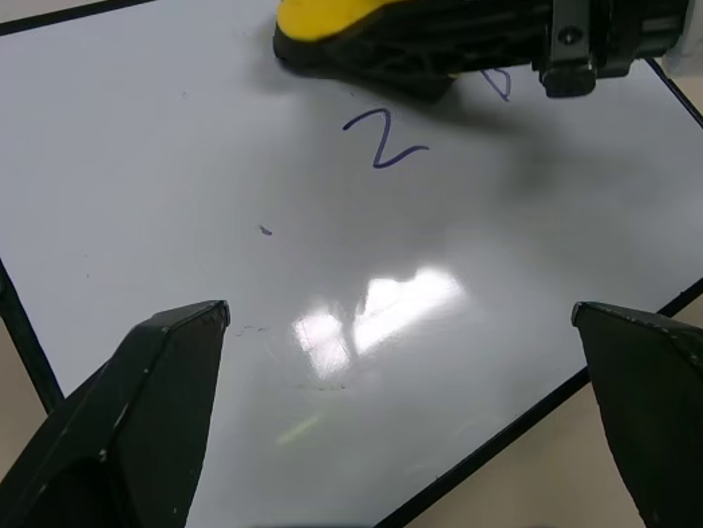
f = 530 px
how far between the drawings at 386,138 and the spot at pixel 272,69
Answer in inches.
about 1.9 in
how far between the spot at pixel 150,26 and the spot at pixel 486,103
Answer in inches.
about 5.1 in
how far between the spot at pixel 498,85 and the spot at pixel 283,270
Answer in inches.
about 4.9 in
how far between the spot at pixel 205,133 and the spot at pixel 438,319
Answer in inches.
about 3.9 in
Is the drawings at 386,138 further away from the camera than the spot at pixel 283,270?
yes
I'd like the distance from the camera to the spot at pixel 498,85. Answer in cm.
about 21.9 cm
